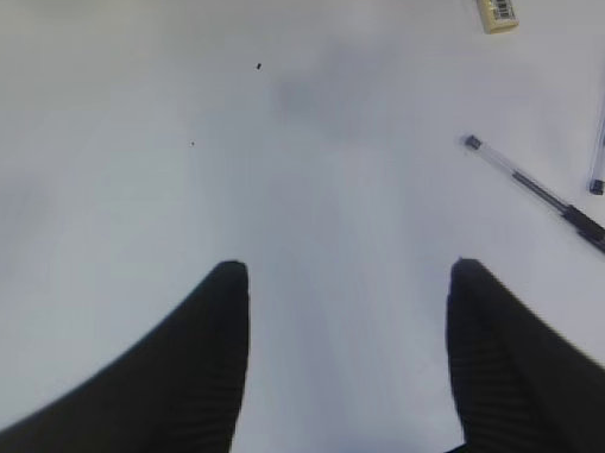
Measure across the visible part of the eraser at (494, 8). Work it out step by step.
True span: about 2.3 cm
Opposite edges: (479, 14), (511, 3)
Span in the image = sqrt((511 - 479)^2 + (14 - 3)^2) = 34 px
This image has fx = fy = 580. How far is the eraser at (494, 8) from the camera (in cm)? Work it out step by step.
Distance = focal length * true span / span in the image = 580 * 2.3 / 34 = 39.2 cm
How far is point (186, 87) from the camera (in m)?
0.37
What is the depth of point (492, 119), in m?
0.41
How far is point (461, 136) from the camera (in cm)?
40.2
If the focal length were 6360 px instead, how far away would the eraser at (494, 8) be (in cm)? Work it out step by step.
Distance = focal length * true span / span in the image = 6360 * 2.3 / 34 = 430.2 cm
